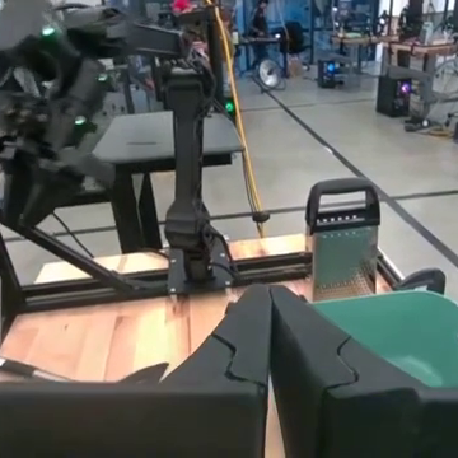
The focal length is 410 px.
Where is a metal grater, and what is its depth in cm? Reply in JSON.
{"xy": [344, 228], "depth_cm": 65.7}
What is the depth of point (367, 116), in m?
5.515
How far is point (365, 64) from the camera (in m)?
6.670
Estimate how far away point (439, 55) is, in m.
4.769
